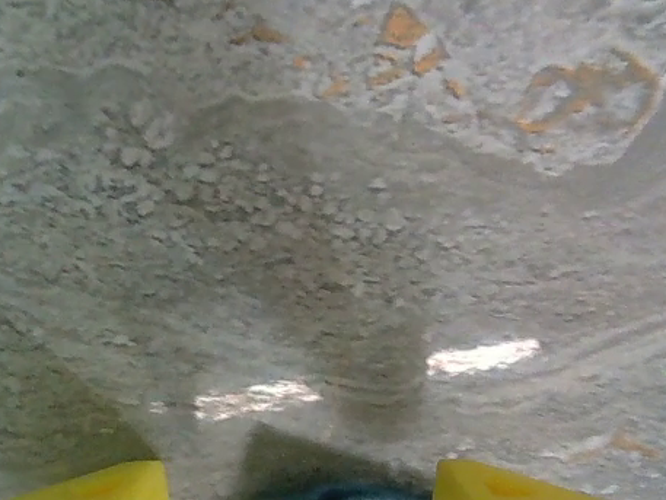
The image puts the bare marble table seen at column 284, row 145 at a depth of 73 millimetres.
Measured point to point, the surface at column 469, row 213 and the bare marble table seen at column 284, row 145 are 29 millimetres apart.
The z-distance from the camera to the surface at column 155, row 216 is 72 millimetres.
From the lens, the surface at column 617, row 177 is about 88 millimetres away.
The surface at column 563, row 209 is at a depth of 87 millimetres.
